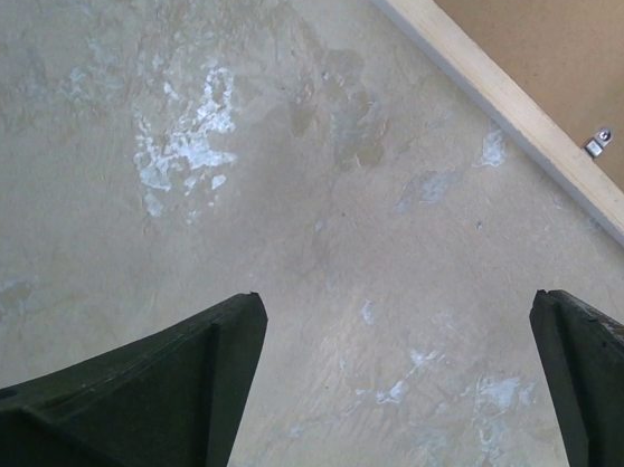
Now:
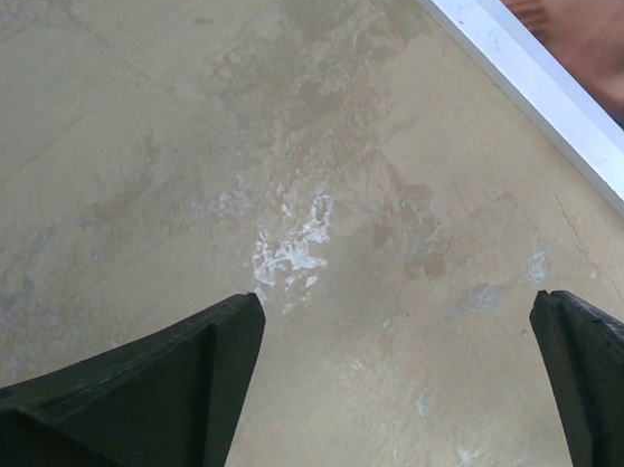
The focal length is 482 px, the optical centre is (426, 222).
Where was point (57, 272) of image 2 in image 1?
out of view
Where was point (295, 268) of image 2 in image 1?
[195, 167]
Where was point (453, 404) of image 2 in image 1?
[403, 309]
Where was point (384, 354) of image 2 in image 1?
[319, 261]
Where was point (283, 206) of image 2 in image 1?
[165, 85]
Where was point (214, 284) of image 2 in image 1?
[88, 194]
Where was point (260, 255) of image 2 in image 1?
[144, 153]
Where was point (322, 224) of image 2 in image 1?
[222, 107]
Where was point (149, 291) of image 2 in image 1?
out of view
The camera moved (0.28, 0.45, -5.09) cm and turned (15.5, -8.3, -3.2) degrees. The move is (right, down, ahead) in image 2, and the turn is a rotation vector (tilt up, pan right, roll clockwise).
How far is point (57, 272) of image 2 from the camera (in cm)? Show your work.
Same point in image 1: out of view, so can't triangulate
Estimated depth ≈ 29.7 cm
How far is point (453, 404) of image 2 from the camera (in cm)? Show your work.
Same point in image 1: (403, 309)
Lens distortion: small
Without the rotation = (403, 309) rotated by (-15.5, 8.3, 3.2) degrees = (465, 455)
Parallax in y = 455 - 404 = 51 px
Pixels from centre = 455 - 222 = 233 px
Depth = (focal length × move down - pixels from centre × move ahead) / parallax = (482 × 0.45 - 233 × (-5.09)) / 51 = (216.9 - (-1185.97)) / 51 = 1402.87 / 51 = 27.5 cm
